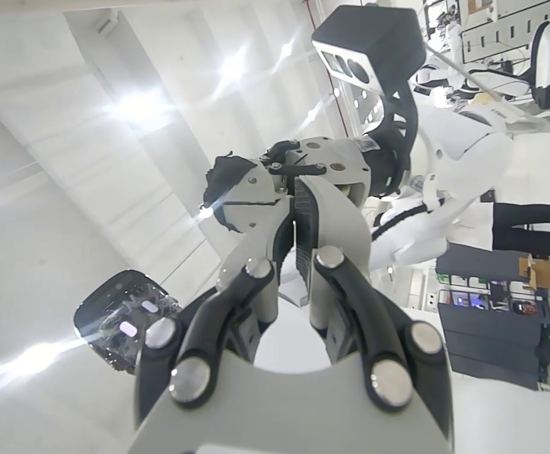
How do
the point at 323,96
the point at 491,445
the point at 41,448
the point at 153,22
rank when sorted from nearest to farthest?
the point at 491,445
the point at 41,448
the point at 153,22
the point at 323,96

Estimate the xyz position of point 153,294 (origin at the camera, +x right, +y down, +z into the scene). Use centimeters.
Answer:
(-26.3, 14.1, 62.1)

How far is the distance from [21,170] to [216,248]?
3227 millimetres

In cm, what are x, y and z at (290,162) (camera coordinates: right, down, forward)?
(1.3, -5.4, 20.9)

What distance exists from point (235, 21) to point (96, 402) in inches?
277.46

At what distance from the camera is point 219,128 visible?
5377 millimetres

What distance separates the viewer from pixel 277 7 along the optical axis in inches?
229.55

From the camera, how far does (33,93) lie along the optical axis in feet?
11.873

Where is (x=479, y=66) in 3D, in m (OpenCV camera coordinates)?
(1.913, -1.502, 2.157)

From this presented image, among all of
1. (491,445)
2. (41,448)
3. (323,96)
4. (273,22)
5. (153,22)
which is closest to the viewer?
(491,445)

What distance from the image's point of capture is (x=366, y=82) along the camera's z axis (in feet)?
0.469

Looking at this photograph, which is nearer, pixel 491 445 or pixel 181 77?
pixel 491 445

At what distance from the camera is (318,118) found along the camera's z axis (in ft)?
23.478

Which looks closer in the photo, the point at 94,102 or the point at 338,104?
the point at 94,102

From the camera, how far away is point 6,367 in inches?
134.20

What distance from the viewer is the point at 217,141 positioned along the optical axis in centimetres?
538.5

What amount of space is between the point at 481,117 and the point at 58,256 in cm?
497.5

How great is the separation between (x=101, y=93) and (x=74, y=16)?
120.2cm

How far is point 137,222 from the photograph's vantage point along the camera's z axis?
4.718 metres

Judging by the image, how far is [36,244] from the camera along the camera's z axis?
383.3 cm

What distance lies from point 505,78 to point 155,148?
5123 millimetres

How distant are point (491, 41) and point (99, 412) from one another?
662.8 cm

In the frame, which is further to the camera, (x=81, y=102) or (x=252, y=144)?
(x=252, y=144)
